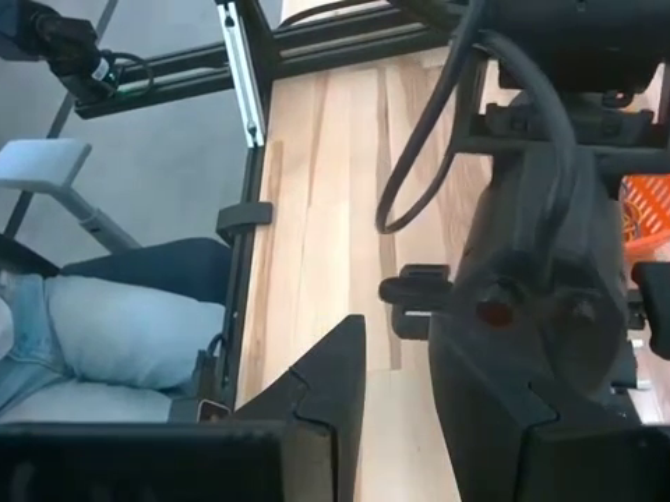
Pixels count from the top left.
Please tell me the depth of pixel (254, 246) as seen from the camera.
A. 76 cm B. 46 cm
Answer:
B.
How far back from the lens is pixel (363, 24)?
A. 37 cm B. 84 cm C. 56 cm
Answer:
C.
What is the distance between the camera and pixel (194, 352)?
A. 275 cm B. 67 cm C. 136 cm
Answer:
B.
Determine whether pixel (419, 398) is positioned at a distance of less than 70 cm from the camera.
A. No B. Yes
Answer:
B.
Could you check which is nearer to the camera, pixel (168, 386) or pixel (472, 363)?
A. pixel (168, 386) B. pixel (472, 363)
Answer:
B.
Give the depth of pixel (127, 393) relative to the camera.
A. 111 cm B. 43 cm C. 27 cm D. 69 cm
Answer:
D.
